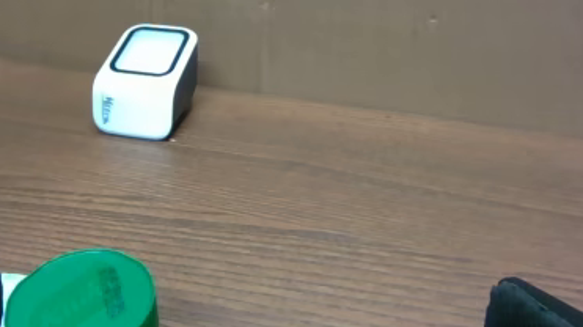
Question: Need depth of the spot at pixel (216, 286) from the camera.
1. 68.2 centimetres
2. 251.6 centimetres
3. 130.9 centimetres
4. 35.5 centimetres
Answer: 4

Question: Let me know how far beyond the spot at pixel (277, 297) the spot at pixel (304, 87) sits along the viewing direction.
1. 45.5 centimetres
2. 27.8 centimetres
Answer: 2

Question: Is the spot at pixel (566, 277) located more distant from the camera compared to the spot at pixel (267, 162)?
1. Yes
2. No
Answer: 2

